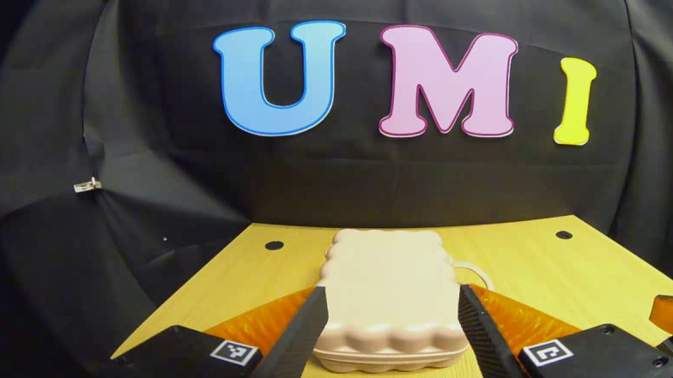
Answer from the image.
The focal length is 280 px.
(1) What's the distance from my viewpoint to the spot at (464, 28)? Round it.
Solution: 51 centimeters.
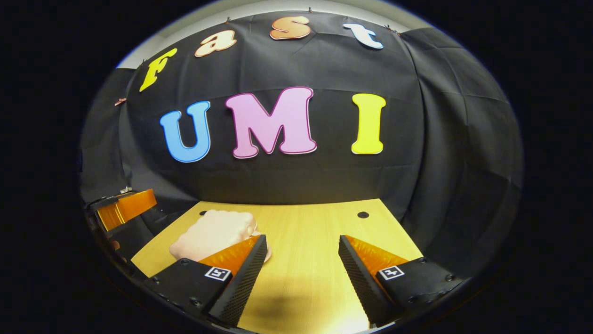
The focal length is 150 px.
(2) What's the distance from my viewpoint to the spot at (373, 190)? Round it.
Solution: 72 centimeters.
